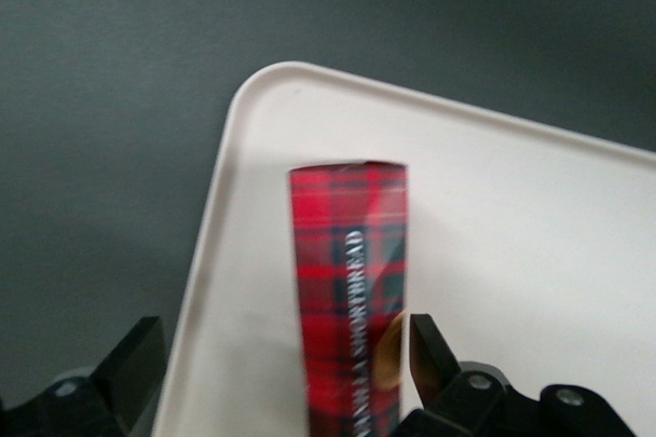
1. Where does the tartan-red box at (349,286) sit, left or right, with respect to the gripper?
right
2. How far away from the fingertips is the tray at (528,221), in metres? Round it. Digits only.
0.17
